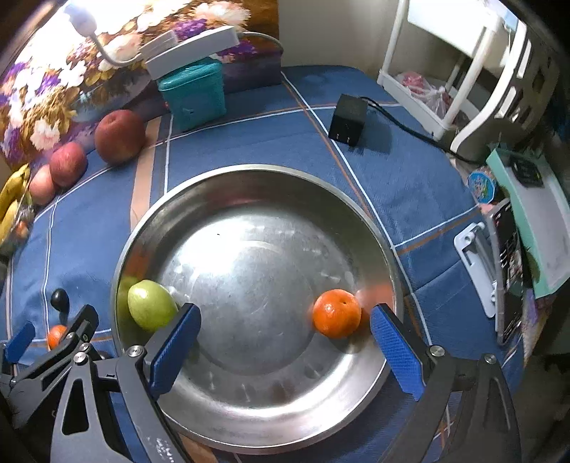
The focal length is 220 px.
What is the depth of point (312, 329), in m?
0.162
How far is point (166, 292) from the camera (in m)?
0.147
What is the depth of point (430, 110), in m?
0.280
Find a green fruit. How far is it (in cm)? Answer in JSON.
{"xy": [151, 304], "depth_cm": 13.3}
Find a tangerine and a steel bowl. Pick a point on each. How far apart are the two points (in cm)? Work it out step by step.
Tangerine: pixel (337, 312), depth: about 13.9 cm
Steel bowl: pixel (356, 384), depth: about 12.9 cm
Gap in the image plane: about 5.8 cm
Depth gap = 13.9 - 12.9 = 1.0 cm
Total distance = sqrt(gap in the image plane^2 + depth gap^2) = sqrt(5.8^2 + 1.0^2) = 5.9 cm
